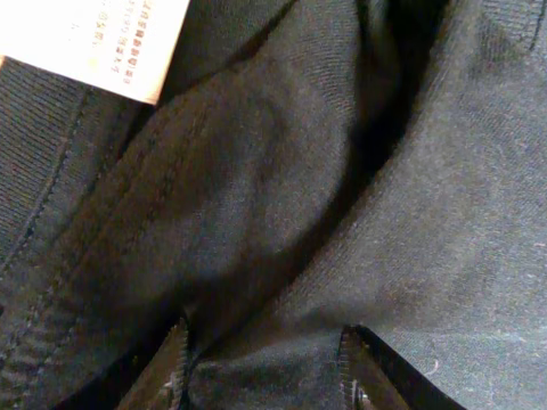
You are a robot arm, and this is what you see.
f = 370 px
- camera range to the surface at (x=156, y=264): 0.090 m
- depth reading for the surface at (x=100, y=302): 0.089 m
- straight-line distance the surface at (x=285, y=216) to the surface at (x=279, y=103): 0.028 m
